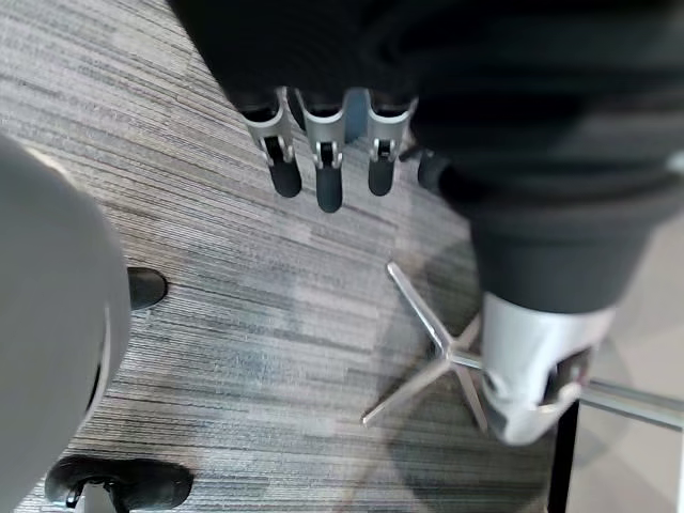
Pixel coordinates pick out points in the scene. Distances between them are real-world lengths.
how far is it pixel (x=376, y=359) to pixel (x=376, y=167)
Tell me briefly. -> About 56.1 centimetres.
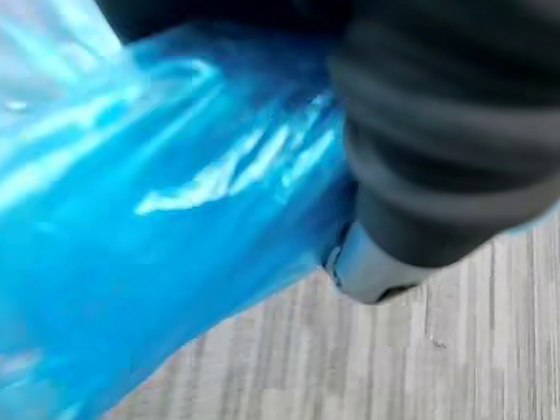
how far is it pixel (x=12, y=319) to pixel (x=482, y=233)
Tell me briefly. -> About 9.5 centimetres.
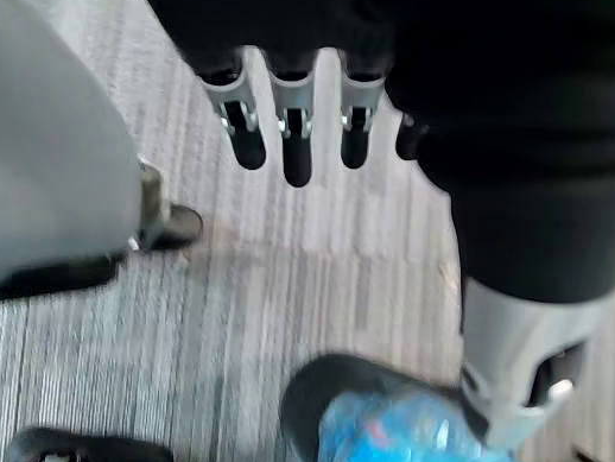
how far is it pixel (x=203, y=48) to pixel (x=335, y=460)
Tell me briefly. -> About 33.9 centimetres.
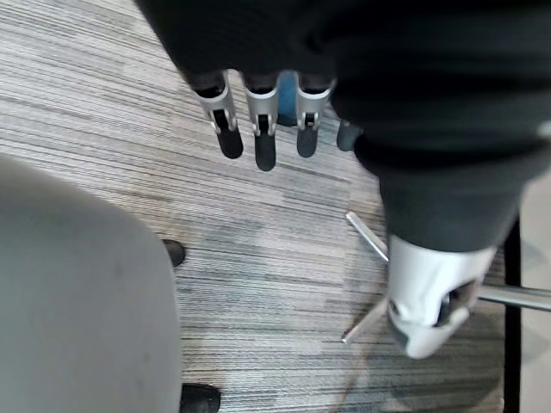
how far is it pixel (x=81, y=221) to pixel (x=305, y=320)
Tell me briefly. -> About 58.4 centimetres.
